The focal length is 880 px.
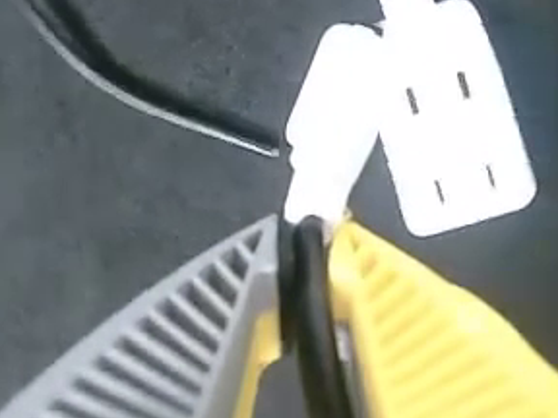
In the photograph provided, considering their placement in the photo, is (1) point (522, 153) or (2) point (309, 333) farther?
(1) point (522, 153)

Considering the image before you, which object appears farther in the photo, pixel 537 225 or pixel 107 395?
pixel 537 225

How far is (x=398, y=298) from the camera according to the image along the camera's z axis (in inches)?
4.62

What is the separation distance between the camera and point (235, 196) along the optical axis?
0.734 ft

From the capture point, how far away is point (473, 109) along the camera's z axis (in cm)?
19.3

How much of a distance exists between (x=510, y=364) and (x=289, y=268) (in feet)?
0.14

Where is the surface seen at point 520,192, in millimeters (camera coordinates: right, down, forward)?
(54, -4, 197)

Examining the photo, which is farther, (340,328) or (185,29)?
(185,29)

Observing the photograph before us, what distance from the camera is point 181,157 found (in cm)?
22.1

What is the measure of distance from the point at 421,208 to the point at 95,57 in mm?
86

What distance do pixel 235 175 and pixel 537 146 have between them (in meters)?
0.07

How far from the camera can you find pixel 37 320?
9.40 inches

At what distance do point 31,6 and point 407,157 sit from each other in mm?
96

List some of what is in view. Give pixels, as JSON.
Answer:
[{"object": "white two-prong plug", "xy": [336, 105]}]

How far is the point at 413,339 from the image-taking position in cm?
10.8

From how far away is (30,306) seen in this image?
23.8 cm

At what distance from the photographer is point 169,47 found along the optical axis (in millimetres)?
212

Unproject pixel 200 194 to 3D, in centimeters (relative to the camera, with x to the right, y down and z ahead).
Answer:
(-2.0, -0.4, 22.4)
